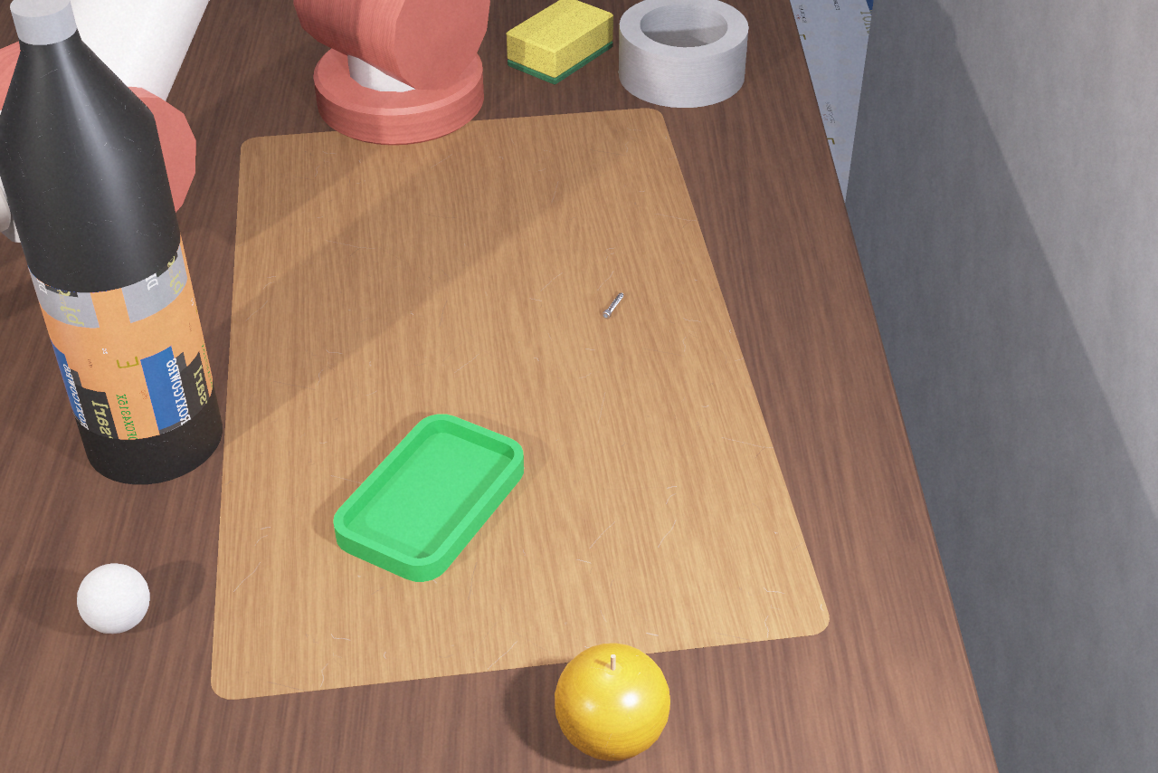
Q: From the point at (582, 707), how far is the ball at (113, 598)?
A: 275 millimetres
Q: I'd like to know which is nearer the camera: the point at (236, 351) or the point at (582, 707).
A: the point at (582, 707)
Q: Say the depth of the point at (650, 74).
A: 1275 millimetres
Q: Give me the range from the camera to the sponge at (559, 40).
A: 1305 millimetres
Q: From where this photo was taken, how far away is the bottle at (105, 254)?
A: 835 millimetres
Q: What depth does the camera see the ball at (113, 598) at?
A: 838 millimetres
